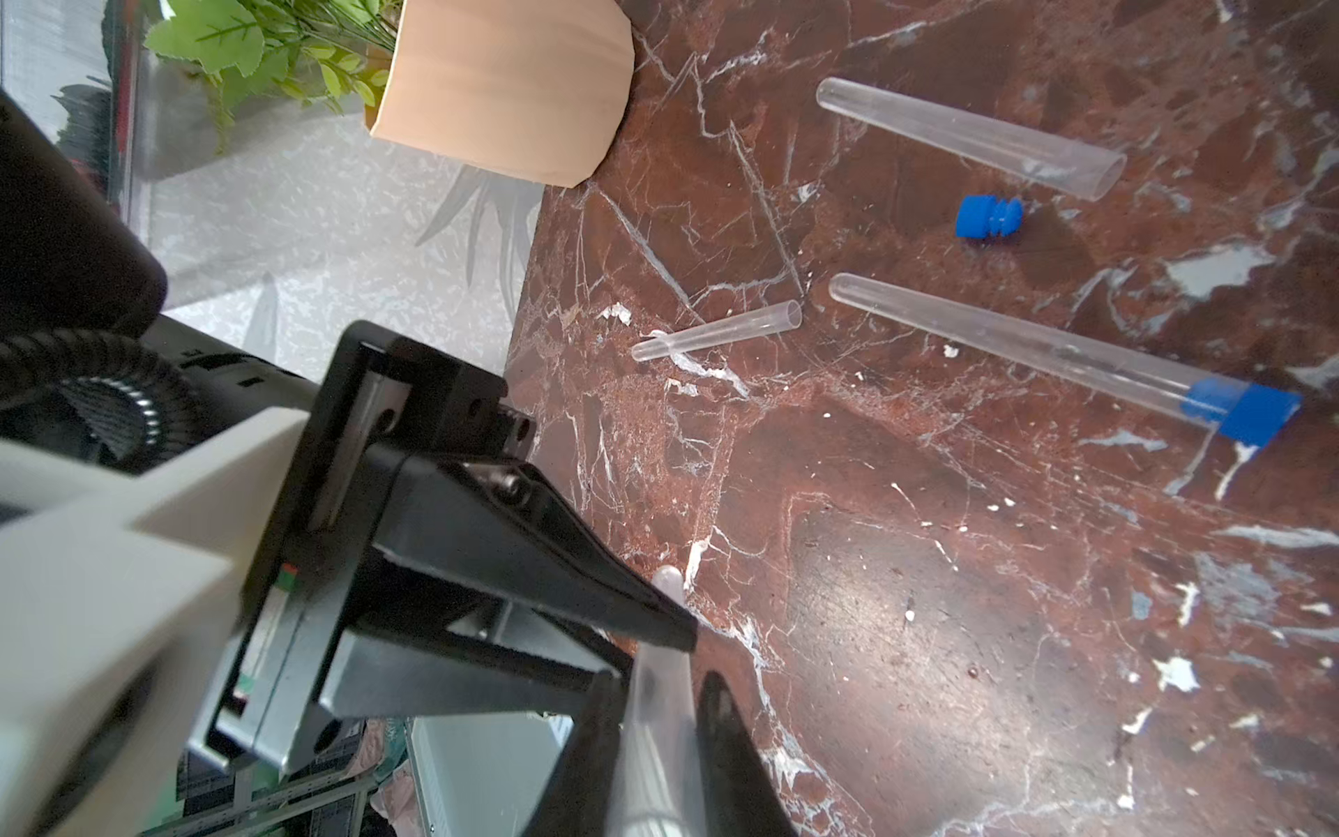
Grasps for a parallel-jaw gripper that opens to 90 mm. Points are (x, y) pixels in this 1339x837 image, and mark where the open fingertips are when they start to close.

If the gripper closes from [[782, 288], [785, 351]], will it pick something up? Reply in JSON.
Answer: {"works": true}

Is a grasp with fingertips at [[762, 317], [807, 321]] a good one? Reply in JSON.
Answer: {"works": false, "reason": "finger_hits_object"}

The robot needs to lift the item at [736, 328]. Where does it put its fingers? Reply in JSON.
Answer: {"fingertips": [[766, 289], [767, 359]]}

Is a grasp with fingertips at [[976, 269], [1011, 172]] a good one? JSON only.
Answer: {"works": true}

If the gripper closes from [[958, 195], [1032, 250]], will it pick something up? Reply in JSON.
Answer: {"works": true}

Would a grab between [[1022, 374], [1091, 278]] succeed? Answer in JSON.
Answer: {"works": false, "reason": "slips"}

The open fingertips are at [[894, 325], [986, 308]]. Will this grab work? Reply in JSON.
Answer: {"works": false, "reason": "too_narrow"}

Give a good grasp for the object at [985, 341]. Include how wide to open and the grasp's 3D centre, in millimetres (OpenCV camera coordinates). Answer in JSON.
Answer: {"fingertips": [[889, 363], [945, 252]], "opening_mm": 51, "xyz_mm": [124, -49, 221]}

